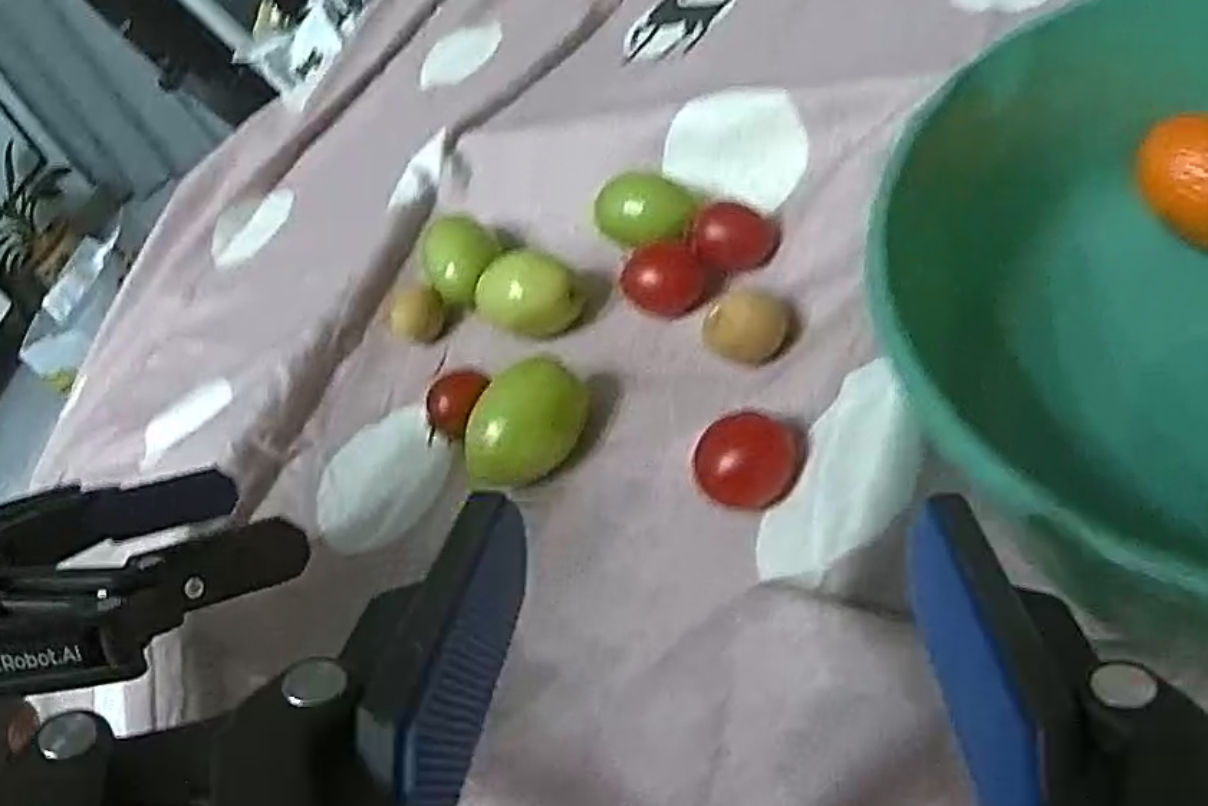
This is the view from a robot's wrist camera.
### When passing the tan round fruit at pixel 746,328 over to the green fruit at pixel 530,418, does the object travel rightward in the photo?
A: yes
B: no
B

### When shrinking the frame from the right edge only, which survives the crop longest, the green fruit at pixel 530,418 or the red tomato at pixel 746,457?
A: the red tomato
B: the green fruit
B

